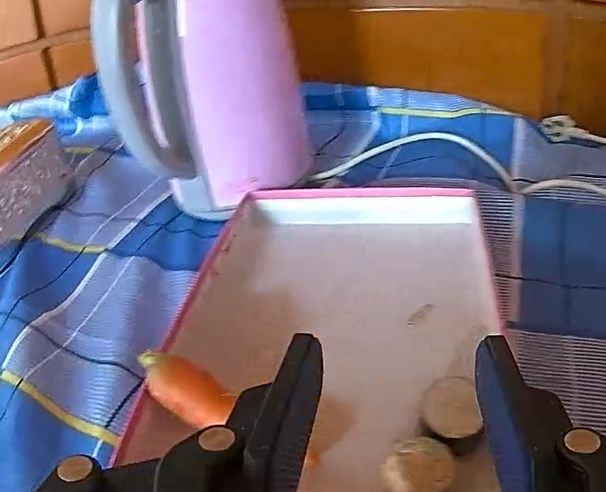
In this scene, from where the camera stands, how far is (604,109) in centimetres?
45.4

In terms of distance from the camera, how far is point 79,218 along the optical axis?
0.474 metres

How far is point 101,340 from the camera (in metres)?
0.316

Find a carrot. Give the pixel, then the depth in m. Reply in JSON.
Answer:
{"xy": [187, 386], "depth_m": 0.228}

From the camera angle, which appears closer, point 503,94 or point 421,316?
point 421,316

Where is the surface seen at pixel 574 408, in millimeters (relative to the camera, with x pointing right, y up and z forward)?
(141, -90, 219)

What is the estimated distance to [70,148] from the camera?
607 millimetres

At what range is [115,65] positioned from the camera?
294 millimetres

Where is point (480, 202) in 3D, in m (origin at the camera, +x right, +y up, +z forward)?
(0.141, 0.034, 0.367)

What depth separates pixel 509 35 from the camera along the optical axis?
17.75 inches

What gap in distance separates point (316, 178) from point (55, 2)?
1.762ft

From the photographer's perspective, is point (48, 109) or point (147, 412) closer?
point (147, 412)

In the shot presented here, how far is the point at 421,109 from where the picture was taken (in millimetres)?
512

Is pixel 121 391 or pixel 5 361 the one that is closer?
pixel 121 391

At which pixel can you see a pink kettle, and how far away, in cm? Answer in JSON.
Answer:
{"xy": [211, 73], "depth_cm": 34.8}

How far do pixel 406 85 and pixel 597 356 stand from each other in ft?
1.247

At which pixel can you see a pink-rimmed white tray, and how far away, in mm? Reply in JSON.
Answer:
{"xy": [348, 201], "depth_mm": 375}

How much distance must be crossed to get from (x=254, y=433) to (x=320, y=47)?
1.711 feet

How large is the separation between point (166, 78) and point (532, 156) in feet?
1.130

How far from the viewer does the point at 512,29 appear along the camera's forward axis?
1.462 ft
